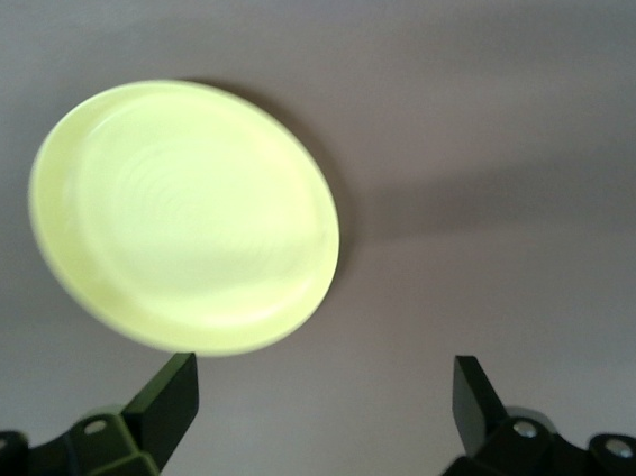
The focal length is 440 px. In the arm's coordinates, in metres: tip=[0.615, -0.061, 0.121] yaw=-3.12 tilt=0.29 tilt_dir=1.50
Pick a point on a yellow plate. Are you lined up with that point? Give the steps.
Yellow plate: at (184, 222)
Spot straight below the gripper: (345, 225)
Gap right in the picture ≈ -0.103 m
Gap up in the picture ≈ 0.002 m
Picture right, in the arm's axes = (cos(yaw), sin(yaw)) = (cos(-3.12), sin(-3.12)) = (-1.000, -0.022)
Picture up, in the arm's axes = (-sin(yaw), cos(yaw)) = (0.022, -1.000)
Move = gap right × picture right + gap up × picture up = -0.103 × (-1.000, -0.022) + 0.002 × (0.022, -1.000) = (0.103, 0.000) m
Target = tip + move = (0.615, -0.061) + (0.103, 0.000) = (0.718, -0.061) m
Length of the move = √(0.103² + 0.000²) = 0.103 m
Lined up (within 0.02 m)? 0.103 ≥ 0.02, so no
